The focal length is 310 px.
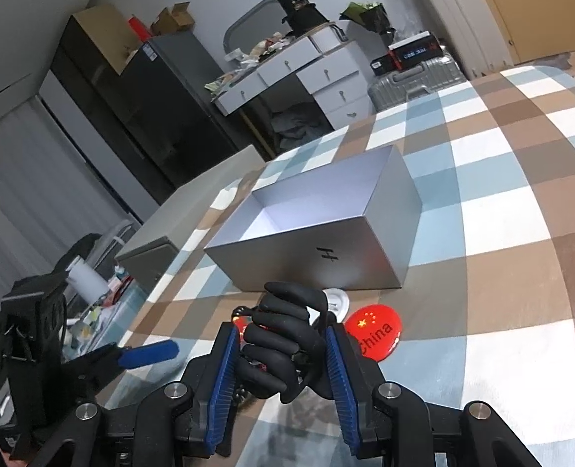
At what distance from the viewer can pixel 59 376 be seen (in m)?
0.15

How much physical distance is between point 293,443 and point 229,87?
202.7 cm

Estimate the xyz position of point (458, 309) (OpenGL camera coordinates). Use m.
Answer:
(0.101, -0.043, -0.157)

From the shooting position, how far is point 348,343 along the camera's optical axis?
97 mm

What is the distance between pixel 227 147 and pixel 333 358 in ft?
7.14

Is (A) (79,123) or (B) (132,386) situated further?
(A) (79,123)

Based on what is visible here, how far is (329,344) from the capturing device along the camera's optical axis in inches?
3.93

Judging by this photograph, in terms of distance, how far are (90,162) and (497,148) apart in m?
3.52

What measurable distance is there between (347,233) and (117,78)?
8.762ft

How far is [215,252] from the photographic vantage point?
0.947 ft

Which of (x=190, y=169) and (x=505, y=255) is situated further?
(x=190, y=169)

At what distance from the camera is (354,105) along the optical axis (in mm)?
1642

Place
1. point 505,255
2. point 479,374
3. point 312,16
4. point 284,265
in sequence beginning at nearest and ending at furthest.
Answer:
point 479,374
point 505,255
point 284,265
point 312,16

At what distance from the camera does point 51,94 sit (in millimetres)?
2306

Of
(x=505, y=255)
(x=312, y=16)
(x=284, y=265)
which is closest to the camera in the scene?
(x=505, y=255)

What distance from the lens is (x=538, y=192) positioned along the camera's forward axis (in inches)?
6.89

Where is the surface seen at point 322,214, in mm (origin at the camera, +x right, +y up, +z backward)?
(36, 20, -320)

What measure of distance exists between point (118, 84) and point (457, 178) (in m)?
2.67

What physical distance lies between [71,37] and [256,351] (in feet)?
10.31

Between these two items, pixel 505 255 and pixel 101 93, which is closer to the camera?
pixel 505 255

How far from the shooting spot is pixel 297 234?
0.690 feet

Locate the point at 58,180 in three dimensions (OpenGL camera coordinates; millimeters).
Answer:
(-2541, 636, -2692)

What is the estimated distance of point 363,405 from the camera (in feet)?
0.22
